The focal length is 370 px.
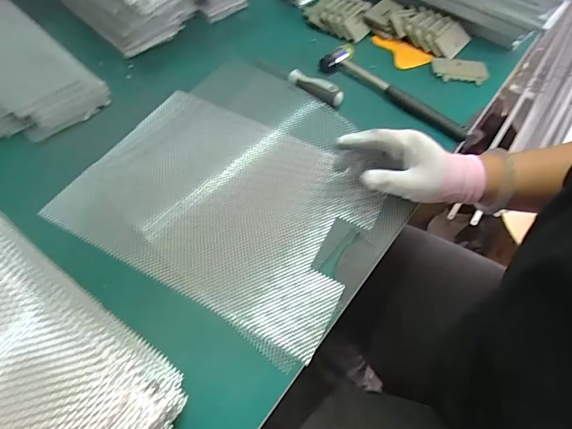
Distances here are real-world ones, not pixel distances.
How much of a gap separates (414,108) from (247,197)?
284 mm

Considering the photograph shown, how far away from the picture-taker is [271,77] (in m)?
0.483

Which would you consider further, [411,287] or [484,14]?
[484,14]

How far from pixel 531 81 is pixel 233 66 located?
77.8 cm

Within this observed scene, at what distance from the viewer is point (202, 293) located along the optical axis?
0.365 m

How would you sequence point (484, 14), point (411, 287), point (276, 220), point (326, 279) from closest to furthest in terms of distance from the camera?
point (326, 279) < point (276, 220) < point (411, 287) < point (484, 14)

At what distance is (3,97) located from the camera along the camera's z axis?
17.19 inches

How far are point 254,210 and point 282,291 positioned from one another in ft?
0.344

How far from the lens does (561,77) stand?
897 millimetres

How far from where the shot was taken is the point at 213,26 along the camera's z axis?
0.610 m

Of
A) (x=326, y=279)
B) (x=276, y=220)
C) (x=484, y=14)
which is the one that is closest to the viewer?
(x=326, y=279)

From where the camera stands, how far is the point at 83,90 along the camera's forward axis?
46.5cm

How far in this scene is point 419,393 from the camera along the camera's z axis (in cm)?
47.8

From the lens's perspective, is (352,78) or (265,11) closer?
(352,78)

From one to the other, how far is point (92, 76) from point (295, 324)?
0.401m

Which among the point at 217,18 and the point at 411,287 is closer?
the point at 411,287

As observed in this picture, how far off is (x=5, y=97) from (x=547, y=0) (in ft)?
2.474

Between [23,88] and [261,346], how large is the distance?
41.6 cm

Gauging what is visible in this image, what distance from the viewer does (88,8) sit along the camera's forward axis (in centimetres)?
55.0

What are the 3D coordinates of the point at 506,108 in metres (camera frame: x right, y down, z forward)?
(0.522, -0.252, 0.868)

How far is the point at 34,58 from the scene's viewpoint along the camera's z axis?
1.518 feet

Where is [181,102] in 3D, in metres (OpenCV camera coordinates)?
(-0.146, -0.156, 0.510)

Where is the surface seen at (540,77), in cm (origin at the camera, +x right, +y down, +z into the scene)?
(62.6, -33.9, 90.3)
